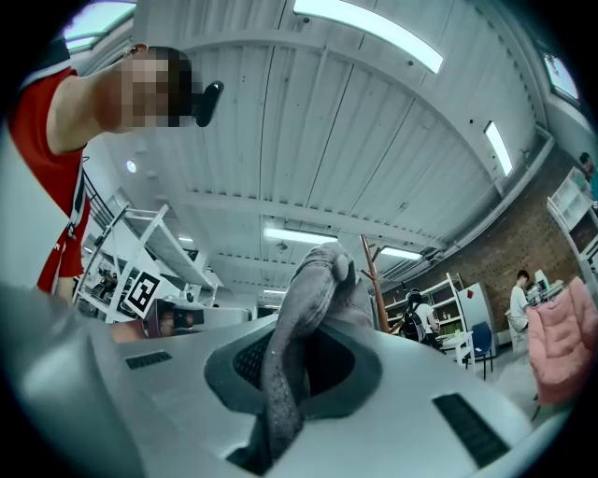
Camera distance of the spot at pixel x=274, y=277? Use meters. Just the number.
4.230
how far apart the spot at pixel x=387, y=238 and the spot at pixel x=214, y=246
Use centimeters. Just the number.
386.6
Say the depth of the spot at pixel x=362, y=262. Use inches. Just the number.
136.4
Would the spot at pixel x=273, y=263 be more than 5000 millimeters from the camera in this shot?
no
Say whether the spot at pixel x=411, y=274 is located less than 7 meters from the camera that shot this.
yes
